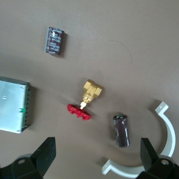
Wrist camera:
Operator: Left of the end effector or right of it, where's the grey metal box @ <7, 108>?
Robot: Left, no doubt.
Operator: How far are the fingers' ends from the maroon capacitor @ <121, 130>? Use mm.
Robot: Something like 132mm.
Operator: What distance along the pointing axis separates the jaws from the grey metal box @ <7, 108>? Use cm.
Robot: 11.1cm.
